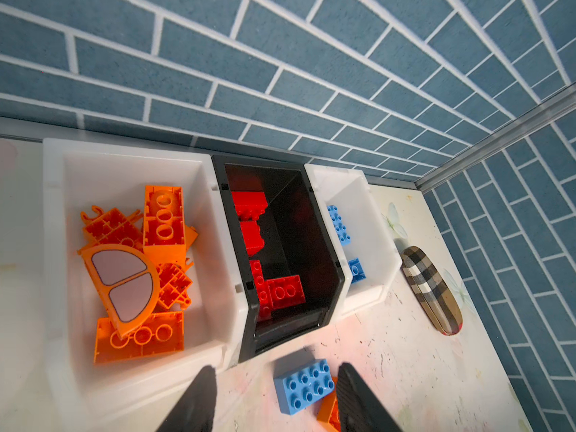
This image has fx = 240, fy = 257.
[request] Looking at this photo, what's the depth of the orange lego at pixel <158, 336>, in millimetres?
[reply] 209 millimetres
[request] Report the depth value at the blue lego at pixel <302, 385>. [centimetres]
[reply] 25.8 centimetres
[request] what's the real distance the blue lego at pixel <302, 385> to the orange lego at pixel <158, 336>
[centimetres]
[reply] 15.3 centimetres
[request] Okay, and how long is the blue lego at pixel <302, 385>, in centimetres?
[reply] 6.6 centimetres
